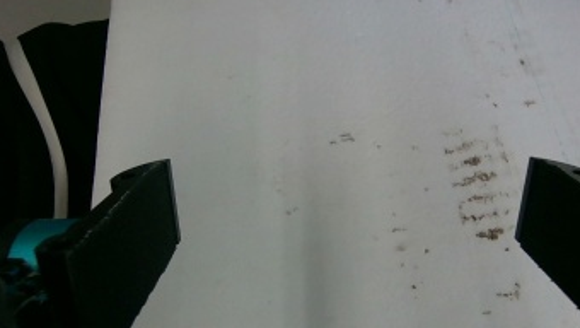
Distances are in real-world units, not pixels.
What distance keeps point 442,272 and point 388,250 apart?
0.033 metres

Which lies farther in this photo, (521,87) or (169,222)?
(521,87)

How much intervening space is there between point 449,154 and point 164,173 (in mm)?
191

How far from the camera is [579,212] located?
7.5 centimetres

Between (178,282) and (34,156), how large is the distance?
0.697 feet

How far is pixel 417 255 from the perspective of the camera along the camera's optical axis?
214 mm

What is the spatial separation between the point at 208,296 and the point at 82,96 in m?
0.262

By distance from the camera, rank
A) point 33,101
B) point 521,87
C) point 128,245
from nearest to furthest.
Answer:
point 128,245
point 521,87
point 33,101

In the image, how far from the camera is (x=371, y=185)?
0.749 ft

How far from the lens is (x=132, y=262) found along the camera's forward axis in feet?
0.257

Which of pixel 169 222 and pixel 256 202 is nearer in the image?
pixel 169 222

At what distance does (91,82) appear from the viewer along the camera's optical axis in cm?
37.4

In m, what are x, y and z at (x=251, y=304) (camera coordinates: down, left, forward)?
(0.079, 0.021, 0.212)

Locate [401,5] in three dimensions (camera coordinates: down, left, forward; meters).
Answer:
(-0.118, -0.084, 0.268)

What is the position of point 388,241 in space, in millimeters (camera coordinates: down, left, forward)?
(46, -58, 217)

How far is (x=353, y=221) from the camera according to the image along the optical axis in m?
0.222

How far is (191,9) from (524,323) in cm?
29.8

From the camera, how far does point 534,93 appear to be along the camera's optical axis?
0.241 m

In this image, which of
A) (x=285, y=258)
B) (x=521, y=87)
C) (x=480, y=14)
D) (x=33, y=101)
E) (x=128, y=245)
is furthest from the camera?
(x=33, y=101)

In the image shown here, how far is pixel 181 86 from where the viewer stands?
25.8 centimetres

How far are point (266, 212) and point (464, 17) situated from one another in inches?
7.90

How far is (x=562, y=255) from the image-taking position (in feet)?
0.263

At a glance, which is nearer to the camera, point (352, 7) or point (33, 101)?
point (352, 7)
